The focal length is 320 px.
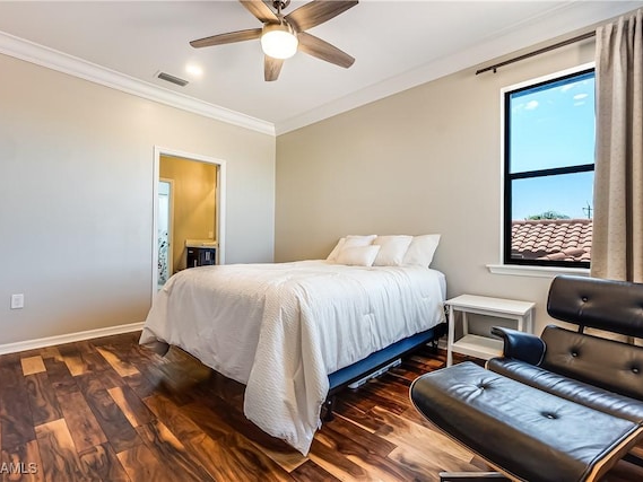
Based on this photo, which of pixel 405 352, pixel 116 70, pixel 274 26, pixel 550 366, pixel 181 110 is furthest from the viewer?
pixel 181 110

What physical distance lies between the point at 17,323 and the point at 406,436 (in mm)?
3420

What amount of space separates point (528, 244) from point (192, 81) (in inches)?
147

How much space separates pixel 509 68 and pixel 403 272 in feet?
6.50

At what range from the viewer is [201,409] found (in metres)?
1.93

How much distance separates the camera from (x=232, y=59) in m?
3.05

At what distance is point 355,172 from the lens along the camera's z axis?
3.86 meters

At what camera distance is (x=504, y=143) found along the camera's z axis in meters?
2.75

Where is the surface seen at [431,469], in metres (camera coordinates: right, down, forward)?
(0.50, 1.05, 1.45)

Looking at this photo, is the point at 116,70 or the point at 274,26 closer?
the point at 274,26

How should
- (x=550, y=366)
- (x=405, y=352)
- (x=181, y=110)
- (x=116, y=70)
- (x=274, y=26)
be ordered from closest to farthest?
1. (x=550, y=366)
2. (x=274, y=26)
3. (x=405, y=352)
4. (x=116, y=70)
5. (x=181, y=110)

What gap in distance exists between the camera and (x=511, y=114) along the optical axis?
109 inches

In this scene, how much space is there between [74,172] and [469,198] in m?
3.85

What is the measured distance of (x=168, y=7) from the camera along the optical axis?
7.73ft

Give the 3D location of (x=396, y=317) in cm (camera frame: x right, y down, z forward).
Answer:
(52, 54, 221)

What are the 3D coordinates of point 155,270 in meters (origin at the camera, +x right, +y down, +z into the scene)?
(-1.93, 0.34, 3.66)

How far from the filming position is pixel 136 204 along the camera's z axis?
355 cm

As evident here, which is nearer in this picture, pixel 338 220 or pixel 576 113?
pixel 576 113

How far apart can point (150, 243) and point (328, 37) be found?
2855 mm

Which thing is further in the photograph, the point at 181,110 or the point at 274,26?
the point at 181,110

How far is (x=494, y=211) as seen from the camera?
2770 millimetres

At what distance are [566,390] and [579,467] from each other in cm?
68

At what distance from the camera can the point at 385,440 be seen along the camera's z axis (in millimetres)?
1651
